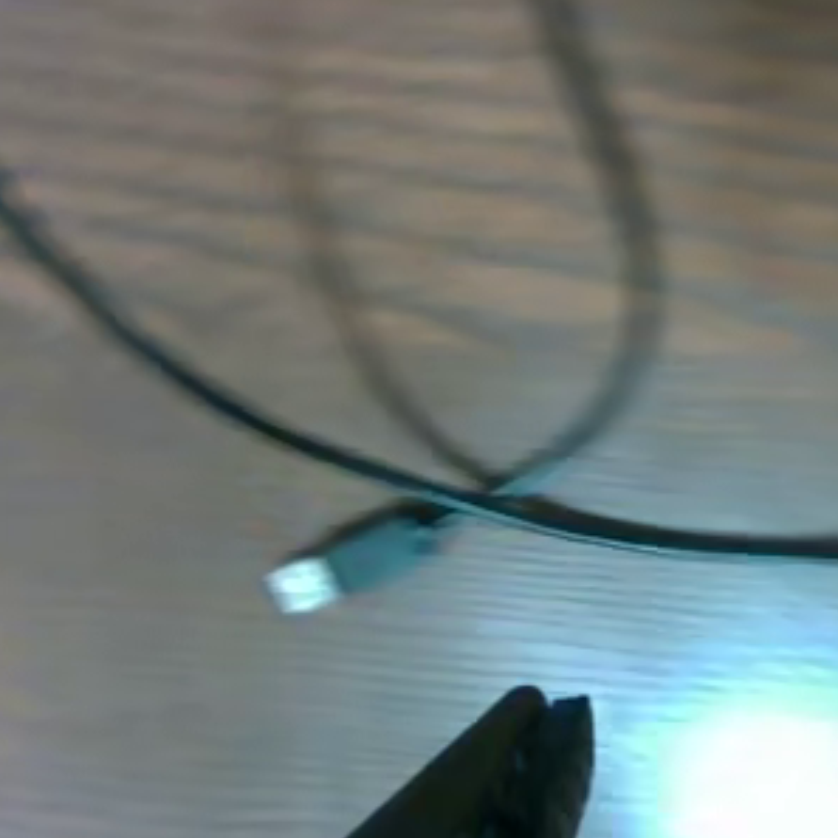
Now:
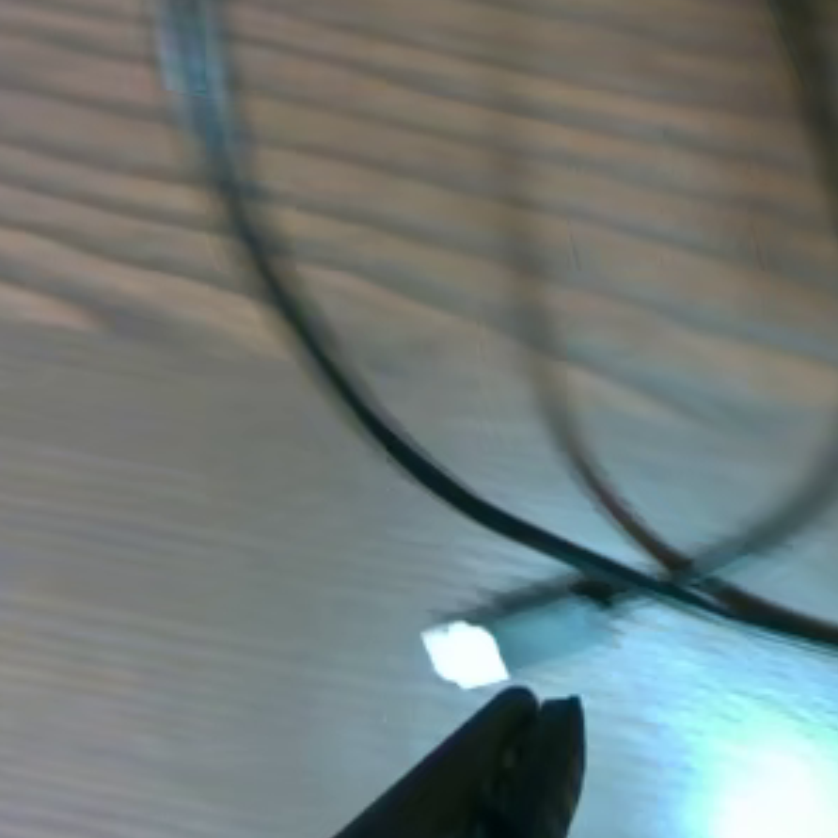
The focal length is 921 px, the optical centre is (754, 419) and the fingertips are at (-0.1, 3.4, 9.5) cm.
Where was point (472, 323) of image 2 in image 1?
[277, 278]
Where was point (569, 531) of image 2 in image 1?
[389, 459]
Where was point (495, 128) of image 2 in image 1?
[272, 98]
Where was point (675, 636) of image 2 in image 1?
[496, 550]
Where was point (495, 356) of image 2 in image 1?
[302, 306]
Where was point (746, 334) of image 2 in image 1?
[530, 259]
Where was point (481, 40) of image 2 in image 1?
[246, 24]
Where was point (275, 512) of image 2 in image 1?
[120, 473]
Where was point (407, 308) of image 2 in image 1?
[216, 271]
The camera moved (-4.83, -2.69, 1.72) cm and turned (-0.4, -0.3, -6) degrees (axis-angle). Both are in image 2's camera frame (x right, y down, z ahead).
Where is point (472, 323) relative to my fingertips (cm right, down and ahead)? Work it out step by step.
In image 1: (277, 278)
Lens distortion: small
Corrected for the turn = (277, 278) rotated by (0.4, 0.3, 6) degrees = (300, 223)
Parallax in x = 300 − 472 = -172 px
Pixels from centre = 300 − 754 = -454 px
Depth = (focal length × move right − pixels from centre × move ahead) / parallax = (921 × (-4.83) − (-454) × 1.72) / (-172) = (-4448.43 − (-780.88)) / (-172) = -3667.55 / (-172) = 21.3 cm
Right of the camera = (x − centre x) × depth / focal length = (472 − 754) × 21.3 / 921 = -6.5 cm
Down from the camera = (y − centre y) × depth / focal length = (323 − 419) × 21.3 / 921 = -2.2 cm
Offset = (right, down, depth) − fingertips = (-6.5, -2.2, 21.3) − (-0.1, 3.4, 9.5) = (-6.4, -5.6, 11.8) cm
Between the fingers? no
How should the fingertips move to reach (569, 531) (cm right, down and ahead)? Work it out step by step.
In image 1: (389, 459)
Lens distortion: small
Corrected for the turn = (389, 459) rotated by (0.4, 0.3, 6) degrees = (393, 414)
Parallax in x = 393 − 569 = -176 px
Pixels from centre = 393 − 754 = -361 px
Depth = (focal length × move right − pixels from centre × move ahead) / parallax = (921 × (-4.83) − (-361) × 1.72) / (-176) = (-4448.43 − (-620.92)) / (-176) = -3827.51 / (-176) = 21.7 cm
Right of the camera = (x − centre x) × depth / focal length = (569 − 754) × 21.7 / 921 = -4.4 cm
Down from the camera = (y − centre y) × depth / focal length = (531 − 419) × 21.7 / 921 = 2.6 cm
Offset = (right, down, depth) − fingertips = (-4.4, 2.6, 21.7) − (-0.1, 3.4, 9.5) = (-4.3, -0.8, 12.2) cm
Between the fingers? no
